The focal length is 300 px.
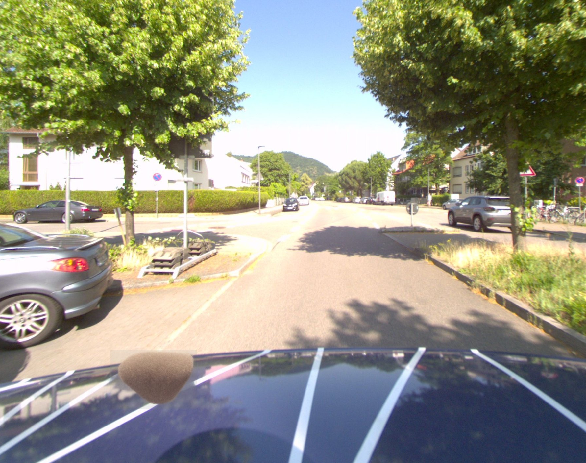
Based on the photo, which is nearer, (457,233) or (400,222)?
(457,233)

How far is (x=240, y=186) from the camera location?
1847 inches

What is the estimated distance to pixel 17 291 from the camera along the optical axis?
3.45 m

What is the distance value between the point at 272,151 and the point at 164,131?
61.0 metres

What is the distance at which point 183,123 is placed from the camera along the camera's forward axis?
242 inches

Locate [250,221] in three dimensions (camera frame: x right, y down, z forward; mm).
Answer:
(-2589, -711, 19752)

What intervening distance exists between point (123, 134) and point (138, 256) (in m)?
2.39

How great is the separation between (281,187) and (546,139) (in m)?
48.7

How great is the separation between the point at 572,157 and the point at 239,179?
42.8 meters

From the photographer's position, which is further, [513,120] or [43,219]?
[43,219]

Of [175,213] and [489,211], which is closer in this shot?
[489,211]

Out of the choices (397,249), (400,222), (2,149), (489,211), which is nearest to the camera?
(397,249)

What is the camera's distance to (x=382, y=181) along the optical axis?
66786 millimetres

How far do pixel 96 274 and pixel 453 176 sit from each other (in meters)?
53.2

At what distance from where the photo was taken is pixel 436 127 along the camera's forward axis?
232 inches

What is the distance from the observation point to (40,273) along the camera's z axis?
356cm

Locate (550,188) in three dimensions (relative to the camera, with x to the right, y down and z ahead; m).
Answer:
(24.44, -3.95, 25.73)

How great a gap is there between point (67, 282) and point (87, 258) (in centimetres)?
43

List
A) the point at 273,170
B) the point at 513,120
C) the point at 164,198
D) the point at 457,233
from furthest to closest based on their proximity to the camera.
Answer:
the point at 273,170 > the point at 164,198 > the point at 457,233 > the point at 513,120

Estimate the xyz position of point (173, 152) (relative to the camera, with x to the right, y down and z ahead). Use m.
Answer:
(-2.56, -1.73, 6.65)

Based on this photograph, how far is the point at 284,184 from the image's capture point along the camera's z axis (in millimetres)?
60795

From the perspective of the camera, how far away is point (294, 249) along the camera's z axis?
970cm

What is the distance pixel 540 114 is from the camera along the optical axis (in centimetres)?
583
